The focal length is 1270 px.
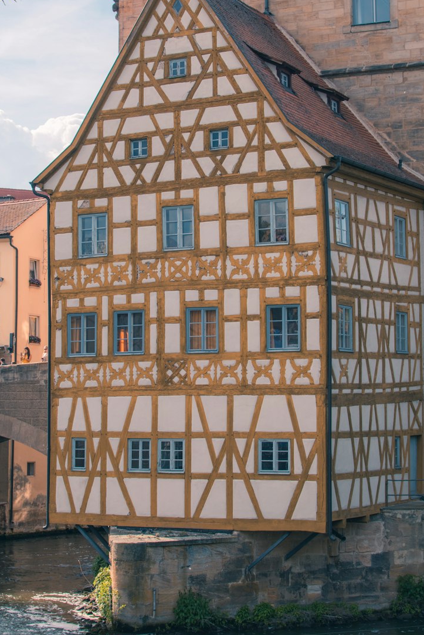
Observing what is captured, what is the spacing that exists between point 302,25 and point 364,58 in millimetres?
1946

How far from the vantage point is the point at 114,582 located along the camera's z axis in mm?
23715

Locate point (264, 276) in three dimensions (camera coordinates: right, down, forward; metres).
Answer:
(0.99, -0.78, 24.06)

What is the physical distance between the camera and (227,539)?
2375 centimetres

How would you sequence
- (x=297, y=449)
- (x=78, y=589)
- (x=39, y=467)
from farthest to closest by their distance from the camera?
(x=39, y=467), (x=78, y=589), (x=297, y=449)

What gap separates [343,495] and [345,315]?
3457mm

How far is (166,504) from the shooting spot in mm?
24535

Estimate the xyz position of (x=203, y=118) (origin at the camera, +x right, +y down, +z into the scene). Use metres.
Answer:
(-0.16, -3.92, 24.82)

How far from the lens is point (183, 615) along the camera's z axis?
23.2 m

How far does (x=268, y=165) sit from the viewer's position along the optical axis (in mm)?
24251

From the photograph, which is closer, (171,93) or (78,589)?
(171,93)

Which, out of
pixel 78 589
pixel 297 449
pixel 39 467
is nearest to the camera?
pixel 297 449

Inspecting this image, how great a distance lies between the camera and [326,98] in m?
28.8

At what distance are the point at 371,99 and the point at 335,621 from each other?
487 inches

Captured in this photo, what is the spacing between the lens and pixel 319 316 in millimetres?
23602

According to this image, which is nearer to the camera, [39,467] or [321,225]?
[321,225]

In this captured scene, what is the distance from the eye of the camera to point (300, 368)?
2370 cm

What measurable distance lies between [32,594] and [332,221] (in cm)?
1163

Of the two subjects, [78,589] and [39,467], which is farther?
[39,467]

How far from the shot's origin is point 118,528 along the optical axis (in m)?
25.2

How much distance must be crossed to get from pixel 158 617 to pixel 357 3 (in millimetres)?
15662

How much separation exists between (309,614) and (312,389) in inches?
171

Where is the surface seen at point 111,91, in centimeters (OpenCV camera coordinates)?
(-206, -465, 2579)
